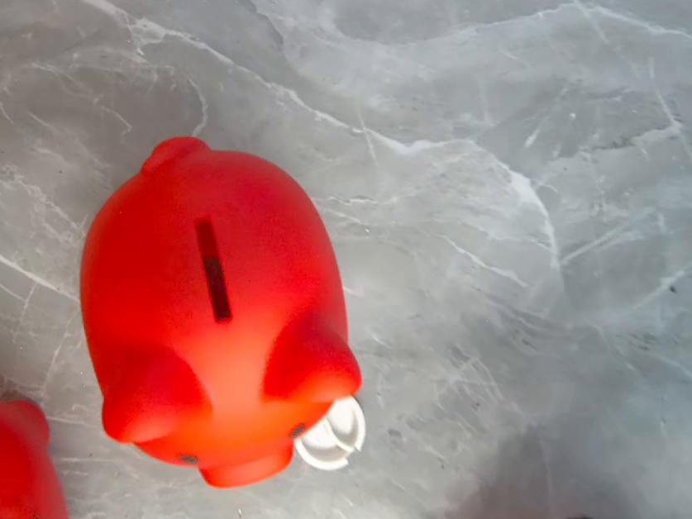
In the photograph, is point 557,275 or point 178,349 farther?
point 557,275

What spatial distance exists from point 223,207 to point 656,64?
0.282 meters

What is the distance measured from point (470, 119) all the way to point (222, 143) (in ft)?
0.441

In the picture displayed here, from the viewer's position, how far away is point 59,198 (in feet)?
0.848

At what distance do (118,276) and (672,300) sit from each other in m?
0.295

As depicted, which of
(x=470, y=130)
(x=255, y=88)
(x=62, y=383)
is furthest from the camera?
(x=470, y=130)

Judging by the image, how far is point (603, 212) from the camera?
1.054 ft

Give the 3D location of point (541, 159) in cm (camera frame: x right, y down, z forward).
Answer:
(10.5, -5.2, 31.5)

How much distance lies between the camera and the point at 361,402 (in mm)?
285

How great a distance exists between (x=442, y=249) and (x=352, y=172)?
0.061 meters

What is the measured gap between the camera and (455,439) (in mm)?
295

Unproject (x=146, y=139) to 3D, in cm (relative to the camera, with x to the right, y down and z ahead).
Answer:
(-10.1, -5.7, 26.9)

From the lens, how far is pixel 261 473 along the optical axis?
212 millimetres

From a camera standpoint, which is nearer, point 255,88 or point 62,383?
point 62,383

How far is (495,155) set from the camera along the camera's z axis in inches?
12.20

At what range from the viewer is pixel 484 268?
30.4 centimetres

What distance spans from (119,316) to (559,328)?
0.232 m

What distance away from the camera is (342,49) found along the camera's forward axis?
29.5cm

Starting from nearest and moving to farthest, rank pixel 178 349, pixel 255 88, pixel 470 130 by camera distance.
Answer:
pixel 178 349, pixel 255 88, pixel 470 130

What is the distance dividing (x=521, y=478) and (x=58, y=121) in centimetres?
29.0

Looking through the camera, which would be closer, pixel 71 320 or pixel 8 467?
pixel 8 467

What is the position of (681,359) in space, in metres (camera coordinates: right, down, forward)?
(0.182, 0.050, 0.326)

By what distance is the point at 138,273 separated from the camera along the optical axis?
17.3 cm
